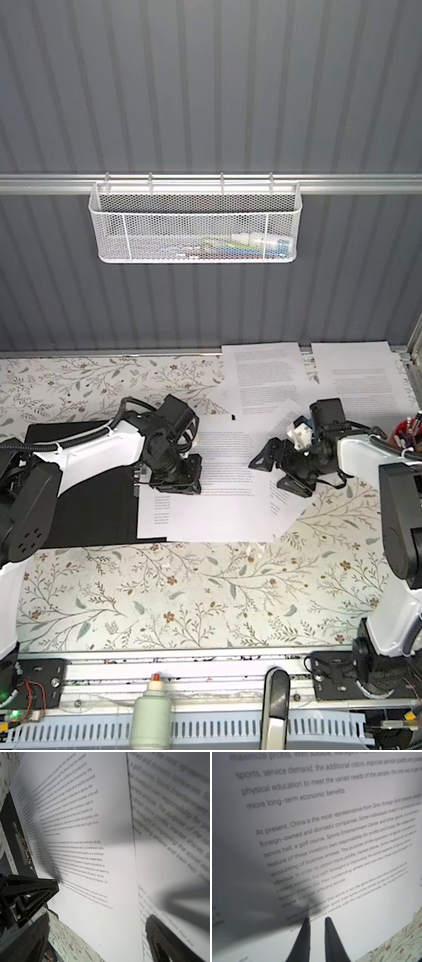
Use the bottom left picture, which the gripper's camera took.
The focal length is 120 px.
How far do I shift left or right to line up with the metal clip seen at (21, 846)? In centimeters, please.
Answer:
Left 21.4 centimeters.
tcp to the metal clip seen at (21, 846) along the approach axis, how far
In centimeters, please.
Answer:
25.0 centimeters.
